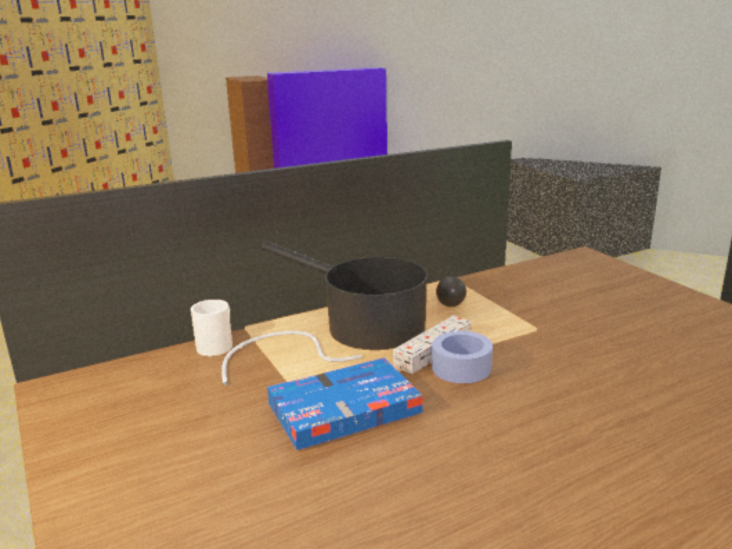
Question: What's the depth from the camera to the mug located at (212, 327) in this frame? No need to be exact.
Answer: 4 ft

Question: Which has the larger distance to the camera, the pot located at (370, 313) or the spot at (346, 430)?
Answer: The pot located at (370, 313)

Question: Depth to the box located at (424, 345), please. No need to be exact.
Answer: 4 ft

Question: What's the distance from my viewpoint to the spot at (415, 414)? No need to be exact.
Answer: 4 ft

